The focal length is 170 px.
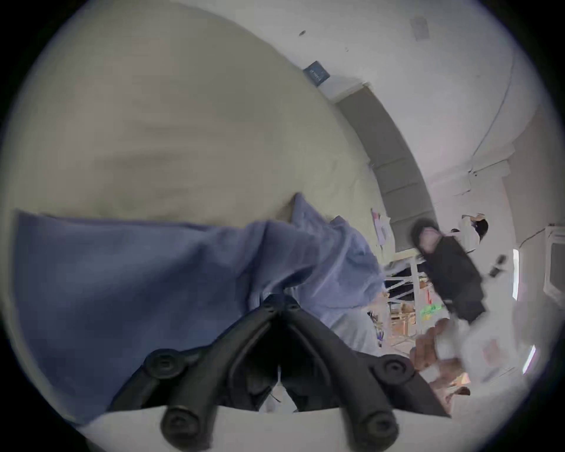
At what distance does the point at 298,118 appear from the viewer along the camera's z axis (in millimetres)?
318

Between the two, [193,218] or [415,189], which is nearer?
[193,218]

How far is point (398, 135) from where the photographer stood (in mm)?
736

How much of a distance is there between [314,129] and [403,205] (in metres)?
0.686

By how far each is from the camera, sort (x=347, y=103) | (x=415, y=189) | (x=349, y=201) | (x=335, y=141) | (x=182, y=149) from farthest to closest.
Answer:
(x=347, y=103), (x=415, y=189), (x=335, y=141), (x=349, y=201), (x=182, y=149)

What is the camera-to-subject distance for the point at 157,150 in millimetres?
96

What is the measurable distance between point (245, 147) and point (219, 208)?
84 millimetres

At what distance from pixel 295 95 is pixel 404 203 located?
75.4 cm

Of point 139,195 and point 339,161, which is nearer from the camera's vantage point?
point 139,195

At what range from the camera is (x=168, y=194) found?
101 mm

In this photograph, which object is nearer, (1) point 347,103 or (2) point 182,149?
(2) point 182,149

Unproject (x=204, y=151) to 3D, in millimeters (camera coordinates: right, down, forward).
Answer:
(-71, -68, 130)

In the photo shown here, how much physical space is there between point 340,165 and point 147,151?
0.449 meters

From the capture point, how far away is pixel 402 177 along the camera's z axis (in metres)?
0.738

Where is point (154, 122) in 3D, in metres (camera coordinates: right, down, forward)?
(-0.108, -0.088, 0.095)

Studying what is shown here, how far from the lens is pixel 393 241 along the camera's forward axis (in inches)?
29.29

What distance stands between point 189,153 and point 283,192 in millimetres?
118

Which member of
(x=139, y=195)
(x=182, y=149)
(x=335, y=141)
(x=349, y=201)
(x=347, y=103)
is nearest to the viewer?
(x=139, y=195)

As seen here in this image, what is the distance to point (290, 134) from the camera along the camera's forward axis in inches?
10.40

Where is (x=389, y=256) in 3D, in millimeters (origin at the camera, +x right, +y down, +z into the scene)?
(505, 141, 678)

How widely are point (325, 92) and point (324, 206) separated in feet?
3.920

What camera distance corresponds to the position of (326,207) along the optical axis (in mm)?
291

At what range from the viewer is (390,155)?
773 millimetres
